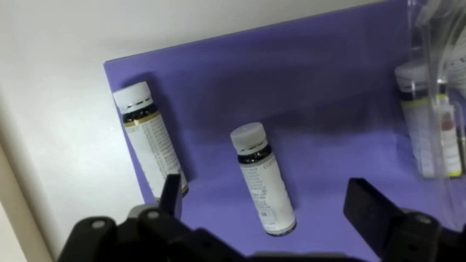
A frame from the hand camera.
**Is there a purple placemat in this image?**
yep

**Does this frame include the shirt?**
nope

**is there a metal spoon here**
nope

**Give the pixel coordinates of a white-capped bottle.**
x=266, y=180

